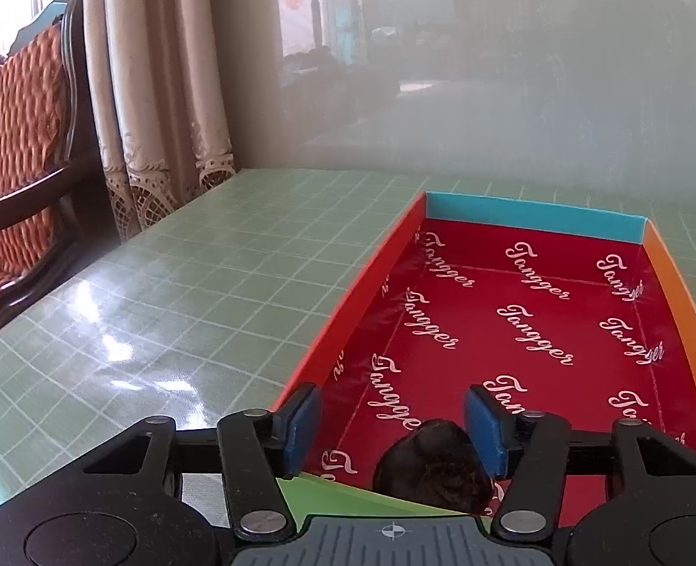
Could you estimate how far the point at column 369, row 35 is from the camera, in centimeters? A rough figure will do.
49 centimeters, roughly.
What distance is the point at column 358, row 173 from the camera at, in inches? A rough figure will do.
Approximately 21 inches.
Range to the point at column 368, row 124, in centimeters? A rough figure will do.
About 55 centimeters from the camera.
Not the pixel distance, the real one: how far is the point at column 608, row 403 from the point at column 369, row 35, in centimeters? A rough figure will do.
Around 49 centimeters, point to point.
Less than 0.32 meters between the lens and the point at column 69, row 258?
No.
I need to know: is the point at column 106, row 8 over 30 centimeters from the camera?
Yes.
